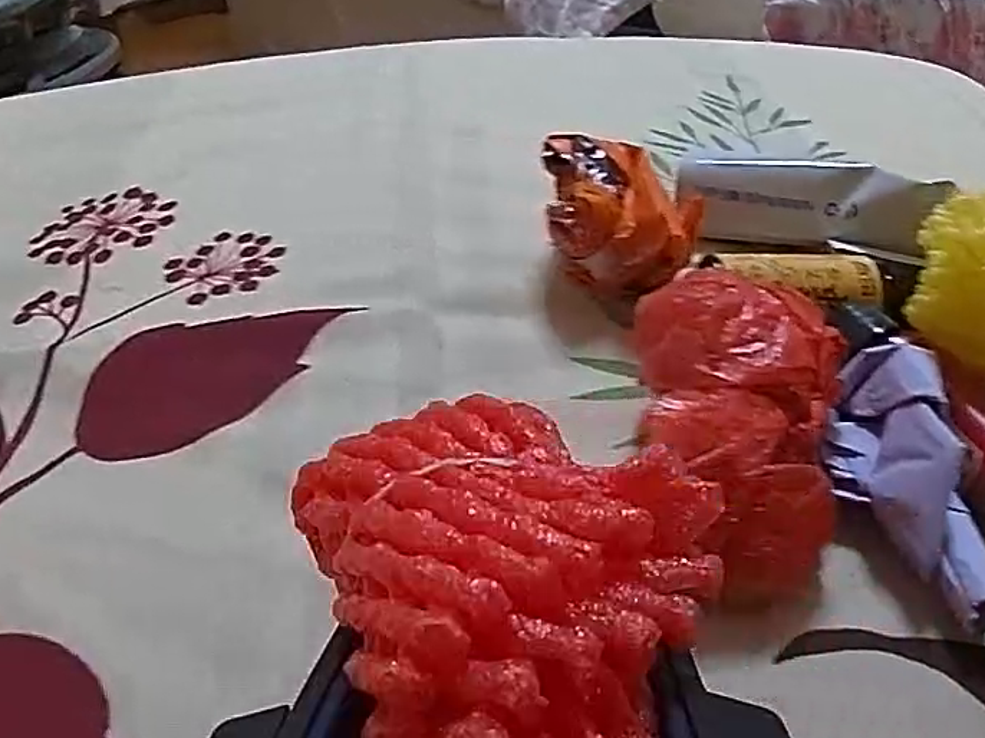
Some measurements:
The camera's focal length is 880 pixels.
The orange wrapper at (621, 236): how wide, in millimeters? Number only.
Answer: 40
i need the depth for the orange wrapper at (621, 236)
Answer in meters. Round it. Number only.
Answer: 0.23
